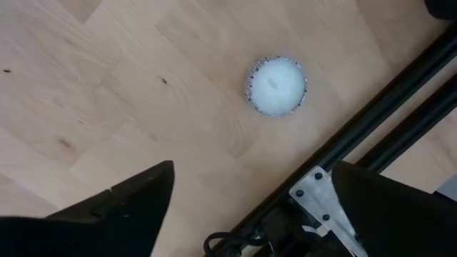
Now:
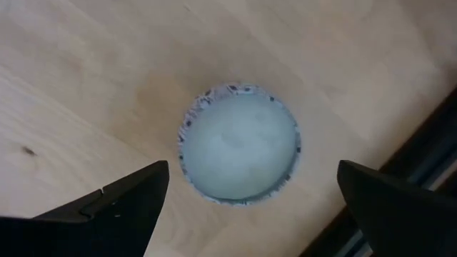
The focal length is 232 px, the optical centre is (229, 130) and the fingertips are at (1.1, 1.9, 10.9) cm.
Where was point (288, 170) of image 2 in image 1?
[299, 101]
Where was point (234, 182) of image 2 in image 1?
[272, 104]
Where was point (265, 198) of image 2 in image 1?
[287, 115]
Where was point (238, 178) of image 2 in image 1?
[274, 102]
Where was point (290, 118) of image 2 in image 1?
[303, 73]
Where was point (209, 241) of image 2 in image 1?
[250, 146]
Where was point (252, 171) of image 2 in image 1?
[282, 99]
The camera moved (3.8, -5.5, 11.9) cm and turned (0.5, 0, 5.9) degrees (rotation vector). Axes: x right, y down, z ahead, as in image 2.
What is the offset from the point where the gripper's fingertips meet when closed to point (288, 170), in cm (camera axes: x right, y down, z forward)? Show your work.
Same point in image 1: (299, 101)
Lens distortion: small
Without the rotation = (299, 101) rotated by (-0.5, 0, -5.9) degrees = (296, 96)
Shift in y = 96 - 170 = -74 px
Pixels from centre = 96 - 130 = -34 px
Depth = (focal length × move down - pixels from centre × move ahead) / shift = (232 × (-5.5) - (-34) × 11.9) / (-74) = (-1276 - (-404.6)) / (-74) = -871.4 / (-74) = 11.8 cm
Right of the camera = (x - centre x) × depth / focal length = (288 - 229) × 11.8 / 232 = 3.0 cm
Down from the camera = (y - centre y) × depth / focal length = (170 - 130) × 11.8 / 232 = 2.0 cm
Offset = (right, down, depth) - fingertips = (3.0, 2.0, 11.8) - (1.1, 1.9, 10.9) = (1.9, 0.1, 0.9) cm
Between the fingers? maybe
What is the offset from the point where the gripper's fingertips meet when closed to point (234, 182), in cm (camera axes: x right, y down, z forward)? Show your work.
Same point in image 1: (272, 104)
Lens distortion: small
Without the rotation = (272, 104) rotated by (-0.5, 0, -5.9) degrees = (269, 102)
Shift in y = 102 - 182 = -80 px
Pixels from centre = 102 - 130 = -28 px
Depth = (focal length × move down - pixels from centre × move ahead) / shift = (232 × (-5.5) - (-28) × 11.9) / (-80) = (-1276 - (-333.2)) / (-80) = -942.8 / (-80) = 11.8 cm
Right of the camera = (x - centre x) × depth / focal length = (234 - 229) × 11.8 / 232 = 0.3 cm
Down from the camera = (y - centre y) × depth / focal length = (182 - 130) × 11.8 / 232 = 2.6 cm
Offset = (right, down, depth) - fingertips = (0.3, 2.6, 11.8) - (1.1, 1.9, 10.9) = (-0.8, 0.7, 0.9) cm
Between the fingers? maybe
